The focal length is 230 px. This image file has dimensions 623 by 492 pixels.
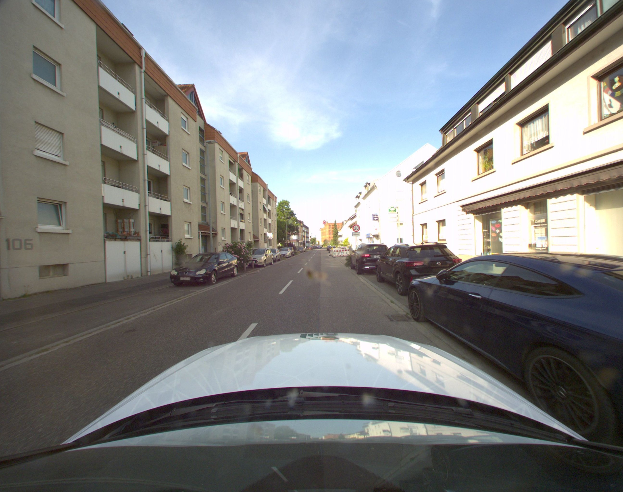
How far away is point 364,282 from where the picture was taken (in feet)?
31.0

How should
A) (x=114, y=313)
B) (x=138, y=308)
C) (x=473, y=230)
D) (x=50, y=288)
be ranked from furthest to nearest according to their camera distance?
(x=473, y=230) → (x=50, y=288) → (x=138, y=308) → (x=114, y=313)

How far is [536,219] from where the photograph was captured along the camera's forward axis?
9170mm

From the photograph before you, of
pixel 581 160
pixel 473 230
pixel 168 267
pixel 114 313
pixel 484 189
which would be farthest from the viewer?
pixel 168 267

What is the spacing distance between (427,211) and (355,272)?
824 centimetres

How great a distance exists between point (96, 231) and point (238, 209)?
1914cm

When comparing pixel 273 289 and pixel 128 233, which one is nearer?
pixel 273 289

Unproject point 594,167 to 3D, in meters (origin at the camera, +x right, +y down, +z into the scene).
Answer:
(7.78, -2.13, 6.50)

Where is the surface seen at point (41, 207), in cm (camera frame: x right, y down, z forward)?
(-1040, -139, 884)

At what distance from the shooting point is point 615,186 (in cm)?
619

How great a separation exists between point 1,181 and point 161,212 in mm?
7559

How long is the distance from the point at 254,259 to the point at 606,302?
17.9 meters

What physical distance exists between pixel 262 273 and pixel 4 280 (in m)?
9.49

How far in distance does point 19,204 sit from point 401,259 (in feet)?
42.3

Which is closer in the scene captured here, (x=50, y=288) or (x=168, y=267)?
(x=50, y=288)

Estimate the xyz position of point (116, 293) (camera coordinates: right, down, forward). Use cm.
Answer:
(-737, 180, 863)

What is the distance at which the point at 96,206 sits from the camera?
1075cm

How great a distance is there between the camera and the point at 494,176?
10.5 m

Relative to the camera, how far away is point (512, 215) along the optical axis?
31.3 feet

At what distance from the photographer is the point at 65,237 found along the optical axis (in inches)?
372

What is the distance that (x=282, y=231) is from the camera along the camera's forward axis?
68860 millimetres

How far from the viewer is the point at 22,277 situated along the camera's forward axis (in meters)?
8.05

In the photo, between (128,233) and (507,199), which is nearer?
(507,199)
